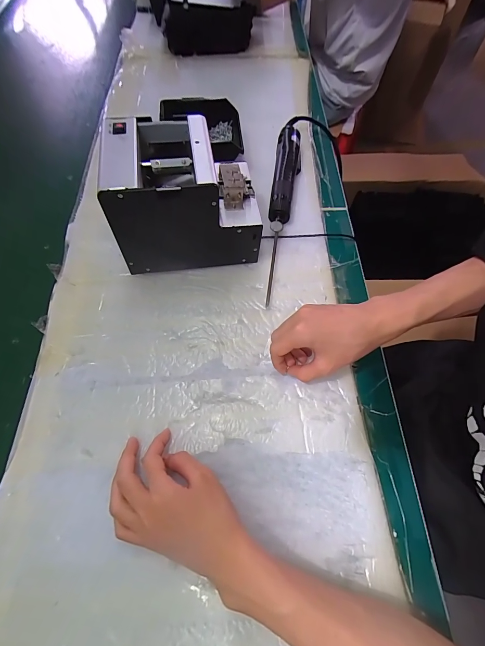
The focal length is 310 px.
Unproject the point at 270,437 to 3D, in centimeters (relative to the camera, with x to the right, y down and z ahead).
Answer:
(3.2, 12.7, 34.6)

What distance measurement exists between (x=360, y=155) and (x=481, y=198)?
414 mm

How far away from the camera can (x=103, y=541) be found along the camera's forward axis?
30.2 centimetres

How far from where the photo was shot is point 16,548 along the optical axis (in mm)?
296

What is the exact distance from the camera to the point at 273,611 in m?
0.240

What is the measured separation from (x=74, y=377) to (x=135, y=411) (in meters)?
0.088

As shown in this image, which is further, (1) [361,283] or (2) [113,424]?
(1) [361,283]

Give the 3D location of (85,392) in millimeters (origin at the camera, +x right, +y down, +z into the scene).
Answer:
(-186, 82, 367)

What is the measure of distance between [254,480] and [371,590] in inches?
5.49

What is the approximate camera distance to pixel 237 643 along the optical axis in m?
0.267

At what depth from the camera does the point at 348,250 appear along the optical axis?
482 millimetres

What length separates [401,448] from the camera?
0.349 meters

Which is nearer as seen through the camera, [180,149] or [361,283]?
[180,149]

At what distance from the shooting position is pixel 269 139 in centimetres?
58.6

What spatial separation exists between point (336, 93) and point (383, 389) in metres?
1.021

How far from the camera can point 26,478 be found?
0.319 m

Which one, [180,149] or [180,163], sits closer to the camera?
[180,163]

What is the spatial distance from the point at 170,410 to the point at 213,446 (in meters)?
0.064

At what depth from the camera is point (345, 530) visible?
1.008ft

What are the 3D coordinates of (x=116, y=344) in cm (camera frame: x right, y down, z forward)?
(-16.0, 2.7, 39.5)

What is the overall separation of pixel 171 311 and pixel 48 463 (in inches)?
8.54

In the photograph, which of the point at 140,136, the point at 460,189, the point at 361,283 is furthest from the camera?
the point at 460,189

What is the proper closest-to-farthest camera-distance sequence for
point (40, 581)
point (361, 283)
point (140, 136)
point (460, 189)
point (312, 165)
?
point (40, 581) < point (140, 136) < point (361, 283) < point (312, 165) < point (460, 189)
